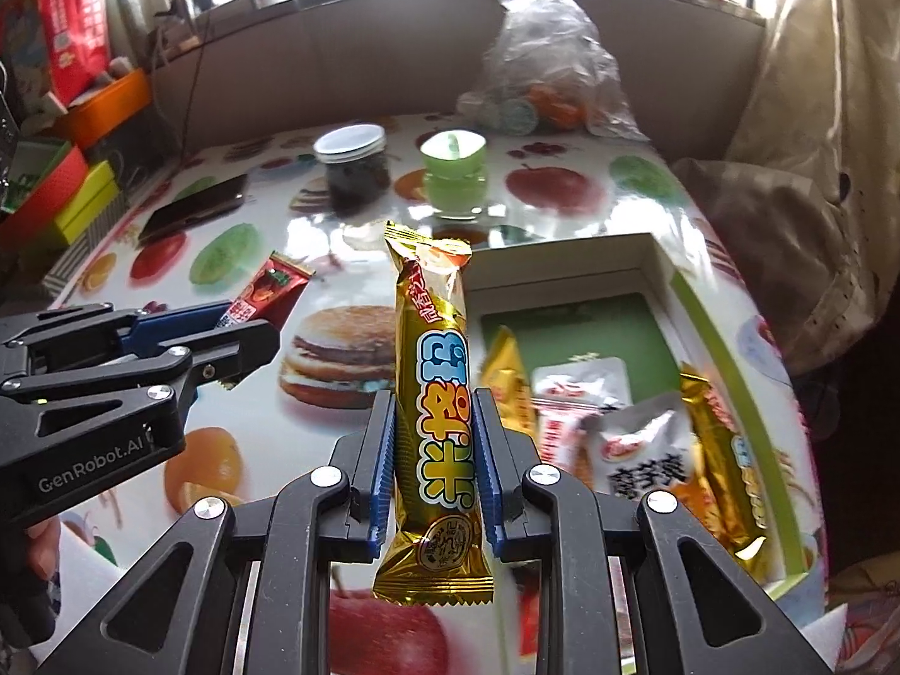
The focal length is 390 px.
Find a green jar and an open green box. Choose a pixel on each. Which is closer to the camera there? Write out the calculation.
Green jar: at (454, 167), depth ≈ 29.4 cm
Open green box: at (707, 324), depth ≈ 18.4 cm
Compare the depths: 18.4 < 29.4
Answer: open green box
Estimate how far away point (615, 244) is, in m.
0.242
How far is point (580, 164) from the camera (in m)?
0.378
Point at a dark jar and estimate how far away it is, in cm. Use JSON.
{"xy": [357, 167], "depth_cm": 34.8}
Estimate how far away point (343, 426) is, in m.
0.210
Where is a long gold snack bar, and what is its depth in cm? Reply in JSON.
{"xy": [437, 395], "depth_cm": 10.7}
